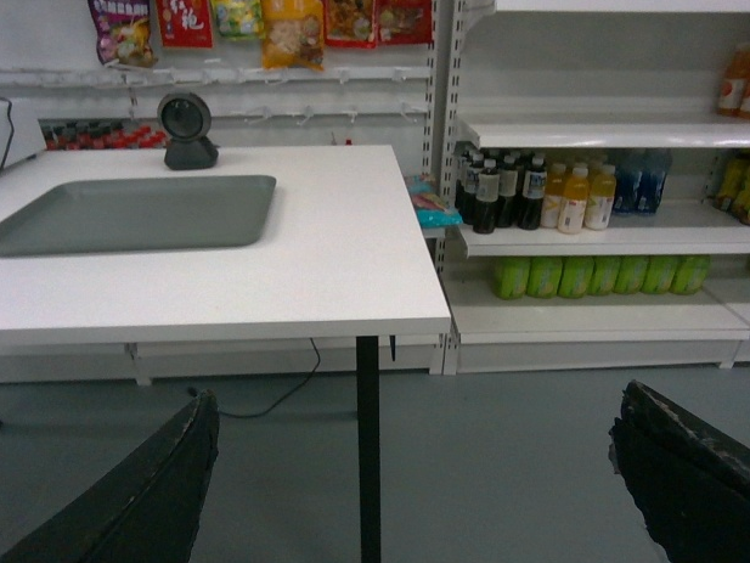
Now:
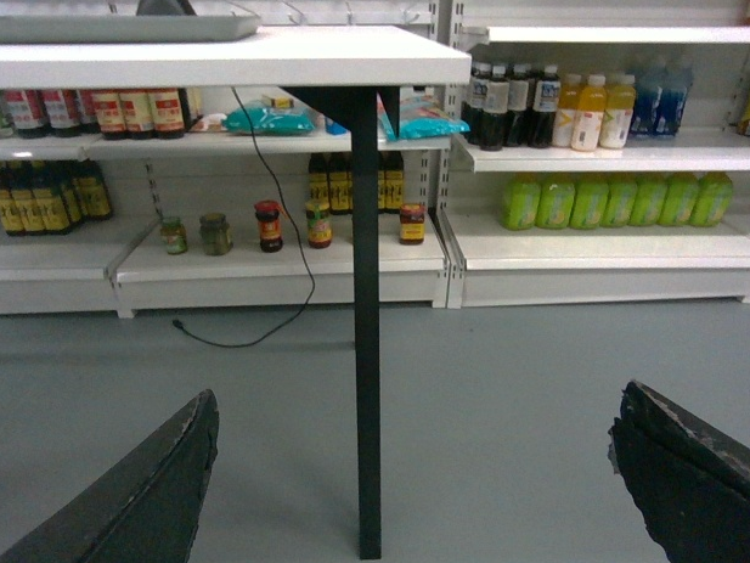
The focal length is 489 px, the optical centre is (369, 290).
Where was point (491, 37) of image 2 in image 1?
[482, 143]
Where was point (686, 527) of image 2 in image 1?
on the gripper
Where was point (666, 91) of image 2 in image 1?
[646, 175]
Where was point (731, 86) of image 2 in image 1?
[707, 163]
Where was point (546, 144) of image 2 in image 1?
[534, 225]
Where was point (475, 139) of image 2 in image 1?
[469, 220]
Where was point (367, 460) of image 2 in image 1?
[368, 554]
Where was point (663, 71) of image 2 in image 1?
[642, 157]
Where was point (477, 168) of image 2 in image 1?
[470, 253]
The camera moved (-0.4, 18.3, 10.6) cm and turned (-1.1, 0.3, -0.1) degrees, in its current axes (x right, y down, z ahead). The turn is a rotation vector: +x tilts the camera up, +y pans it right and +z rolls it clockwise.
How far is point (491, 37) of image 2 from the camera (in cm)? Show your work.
Match in image 1: (482, 143)
Lens distortion: small
Without the rotation = (482, 143) rotated by (1.1, -0.3, 0.1) degrees = (480, 133)
Parallax in y = 133 − 37 = 96 px
Pixels from centre = 133 − 290 = -157 px
Depth = (focal length × move down − pixels from centre × move ahead) ÷ parallax = (489 × 18.3 − (-157) × 10.6) ÷ 96 = (8948.7 − (-1664.2)) ÷ 96 = 10612.9 ÷ 96 = 110.6 cm
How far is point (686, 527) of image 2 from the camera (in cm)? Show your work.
Match in image 1: it moves with the camera, so can't triangulate
Depth ≈ 8.0 cm
